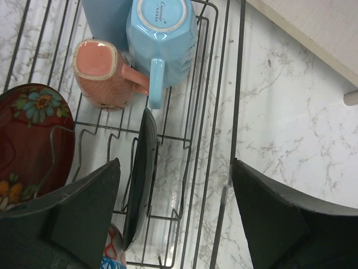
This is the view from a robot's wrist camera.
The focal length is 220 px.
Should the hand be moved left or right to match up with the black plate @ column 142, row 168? left
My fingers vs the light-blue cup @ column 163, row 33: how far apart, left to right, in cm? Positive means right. -1.1
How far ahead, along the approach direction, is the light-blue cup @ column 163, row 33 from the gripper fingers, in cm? 12.5
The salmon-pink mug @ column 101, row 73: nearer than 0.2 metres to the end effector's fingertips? Yes.
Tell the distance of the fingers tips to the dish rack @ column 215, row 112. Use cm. 19.5
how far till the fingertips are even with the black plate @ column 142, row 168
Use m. 0.018
